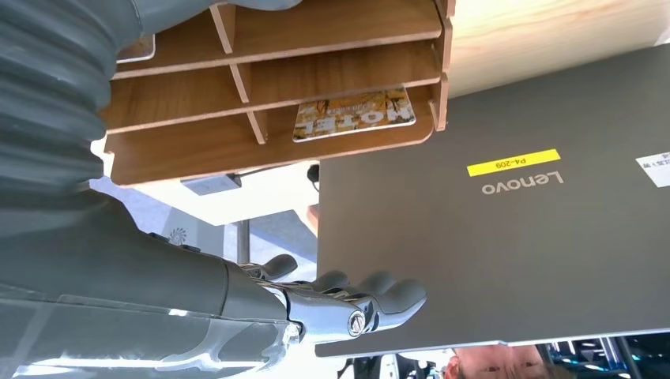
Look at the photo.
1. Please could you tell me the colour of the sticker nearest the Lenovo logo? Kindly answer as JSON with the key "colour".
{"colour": "yellow"}
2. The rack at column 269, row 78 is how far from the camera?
6.8 inches
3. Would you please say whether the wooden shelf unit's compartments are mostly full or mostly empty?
Mostly empty
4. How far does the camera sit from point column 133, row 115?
6.9 inches
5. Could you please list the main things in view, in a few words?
Robot hand and arm, laptop, wooden shelf unit, card, part of a person's head
